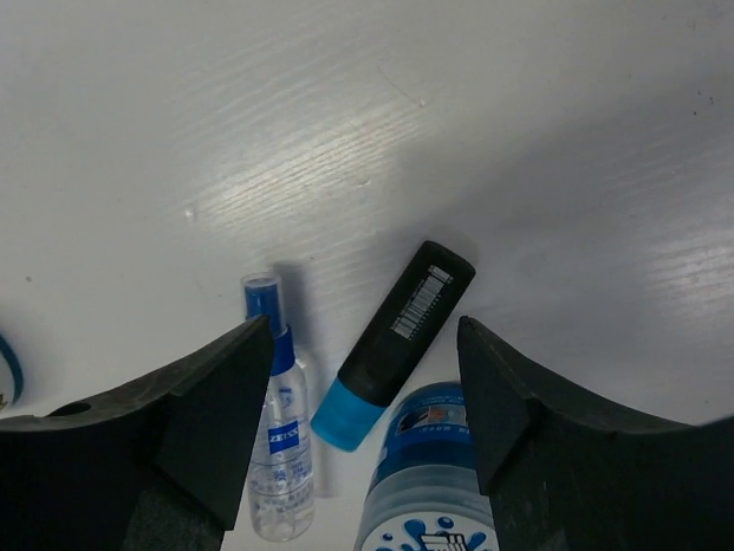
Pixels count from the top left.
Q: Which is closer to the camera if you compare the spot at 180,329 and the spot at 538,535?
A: the spot at 538,535
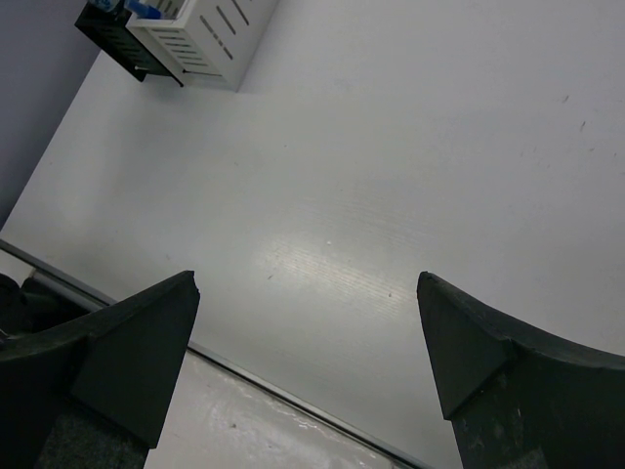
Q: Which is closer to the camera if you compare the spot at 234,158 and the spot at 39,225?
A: the spot at 234,158
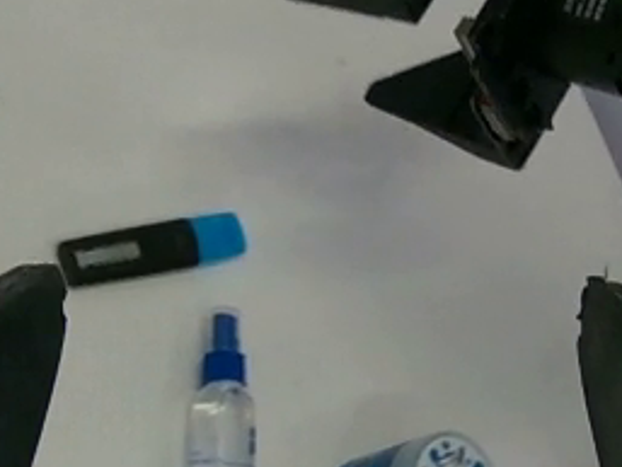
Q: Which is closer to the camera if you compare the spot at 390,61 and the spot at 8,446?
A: the spot at 8,446
